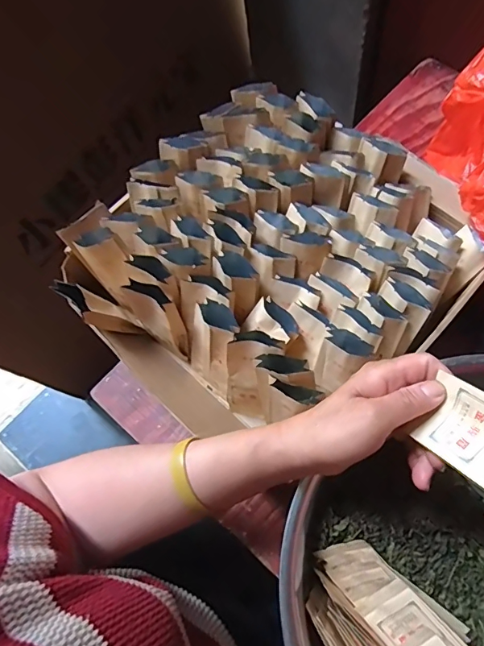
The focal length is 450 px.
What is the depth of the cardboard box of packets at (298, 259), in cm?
47.3
